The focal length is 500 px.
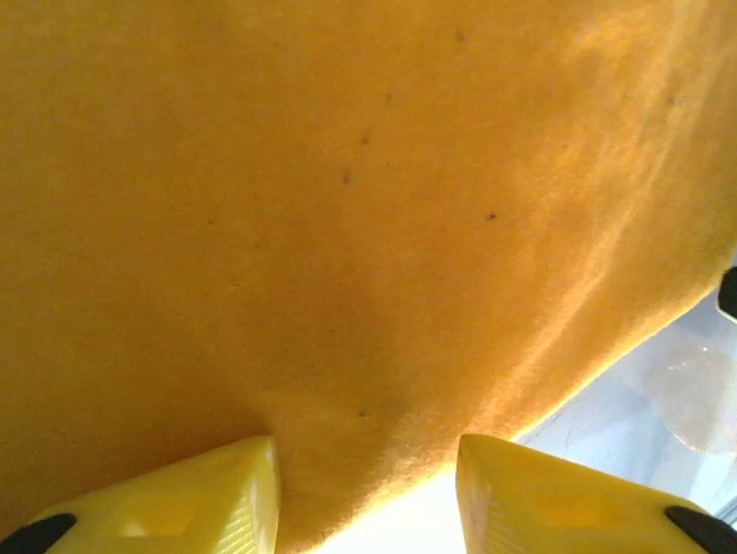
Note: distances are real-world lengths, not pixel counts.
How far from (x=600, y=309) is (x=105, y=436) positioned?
0.135 meters

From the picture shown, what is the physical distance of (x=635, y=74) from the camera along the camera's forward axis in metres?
0.120

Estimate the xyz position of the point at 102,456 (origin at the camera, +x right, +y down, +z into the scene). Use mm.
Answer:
(-44, 29, 80)

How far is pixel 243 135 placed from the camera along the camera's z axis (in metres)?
0.072

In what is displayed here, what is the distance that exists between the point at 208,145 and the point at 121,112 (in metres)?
0.012

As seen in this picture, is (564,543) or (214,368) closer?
(564,543)

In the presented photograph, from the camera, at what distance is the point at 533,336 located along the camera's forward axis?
5.03 inches

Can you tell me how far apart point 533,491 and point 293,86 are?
0.224ft

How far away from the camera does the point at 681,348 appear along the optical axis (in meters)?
0.244

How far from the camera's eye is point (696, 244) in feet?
0.558

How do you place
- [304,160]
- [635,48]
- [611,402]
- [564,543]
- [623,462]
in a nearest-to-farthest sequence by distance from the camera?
[564,543] → [304,160] → [635,48] → [611,402] → [623,462]

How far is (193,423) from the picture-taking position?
85 mm

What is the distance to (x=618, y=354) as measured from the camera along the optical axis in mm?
164

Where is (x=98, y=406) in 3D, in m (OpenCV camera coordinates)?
(-0.042, 0.020, 0.076)

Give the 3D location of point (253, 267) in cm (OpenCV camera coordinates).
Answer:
(-1.9, -0.2, 8.0)

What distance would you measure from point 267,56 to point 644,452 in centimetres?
29.7

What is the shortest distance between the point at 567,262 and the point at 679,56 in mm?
61

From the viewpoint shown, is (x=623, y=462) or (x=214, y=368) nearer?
(x=214, y=368)

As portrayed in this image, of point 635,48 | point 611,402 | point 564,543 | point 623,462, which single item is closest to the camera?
point 564,543

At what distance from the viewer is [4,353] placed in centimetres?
6.7

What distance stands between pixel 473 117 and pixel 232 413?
0.070 m

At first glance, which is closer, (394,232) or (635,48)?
(394,232)

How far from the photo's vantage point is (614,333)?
6.22 inches
